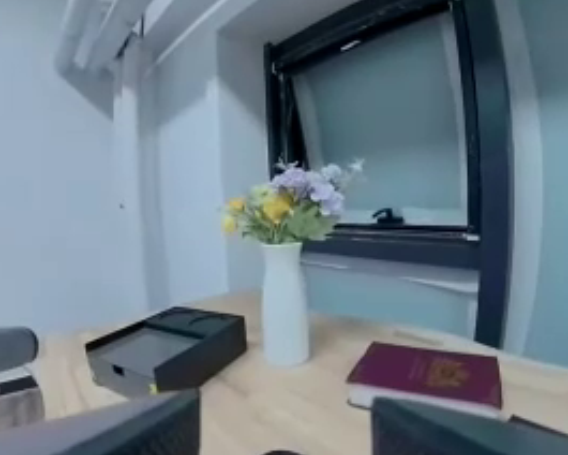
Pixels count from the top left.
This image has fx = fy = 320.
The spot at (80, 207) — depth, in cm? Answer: 175.7 centimeters
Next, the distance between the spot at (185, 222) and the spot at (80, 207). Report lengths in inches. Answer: 29.4 inches
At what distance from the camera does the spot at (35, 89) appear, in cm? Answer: 158.2 centimeters
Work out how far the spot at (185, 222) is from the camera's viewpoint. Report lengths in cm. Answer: 158.3 centimeters
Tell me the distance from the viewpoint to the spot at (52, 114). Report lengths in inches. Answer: 65.0 inches
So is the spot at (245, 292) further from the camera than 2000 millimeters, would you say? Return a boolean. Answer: false
